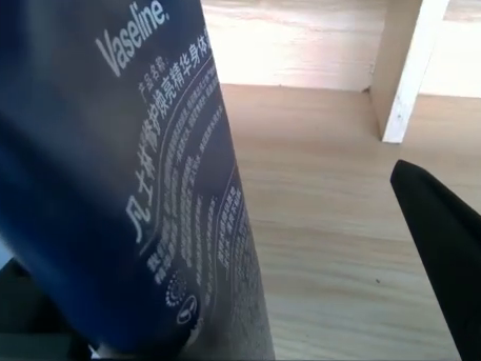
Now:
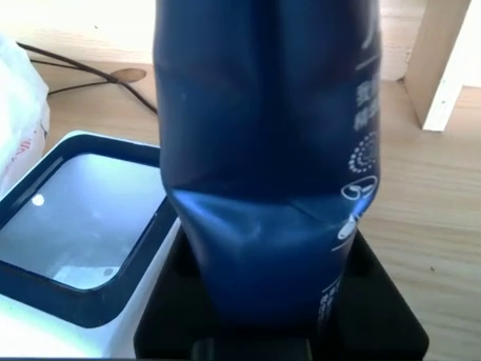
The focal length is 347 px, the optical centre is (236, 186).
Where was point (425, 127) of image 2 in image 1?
[385, 139]
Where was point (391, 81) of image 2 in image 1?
[356, 92]
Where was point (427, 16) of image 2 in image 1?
[386, 30]
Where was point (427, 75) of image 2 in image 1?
[385, 89]
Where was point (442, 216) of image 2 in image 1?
[391, 228]
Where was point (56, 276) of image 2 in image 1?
hidden
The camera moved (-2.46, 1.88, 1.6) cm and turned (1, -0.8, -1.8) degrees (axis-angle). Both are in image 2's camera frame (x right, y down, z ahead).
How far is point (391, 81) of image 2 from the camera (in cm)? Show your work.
Same point in image 1: (356, 92)
Lens distortion: small
Without the rotation = (356, 92) rotated by (-1, 0.8, 1.8) degrees = (364, 102)
Parallax in x = 364 − 391 = -27 px
Pixels from centre = 364 − 236 = 128 px
Depth = (focal length × move right − pixels from centre × move ahead) ÷ parallax = (347 × (-2.46) − 128 × 1.6) ÷ (-27) = (-853.62 − 204.8) ÷ (-27) = -1058.42 ÷ (-27) = 39.2 cm
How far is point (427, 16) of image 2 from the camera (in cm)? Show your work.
Same point in image 1: (386, 30)
Lens distortion: small
Without the rotation = (386, 30) rotated by (-1, 0.8, 1.8) degrees = (395, 41)
Parallax in x = 395 − 427 = -32 px
Pixels from centre = 395 − 236 = 159 px
Depth = (focal length × move right − pixels from centre × move ahead) ÷ parallax = (347 × (-2.46) − 159 × 1.6) ÷ (-32) = (-853.62 − 254.4) ÷ (-32) = -1108.02 ÷ (-32) = 34.6 cm
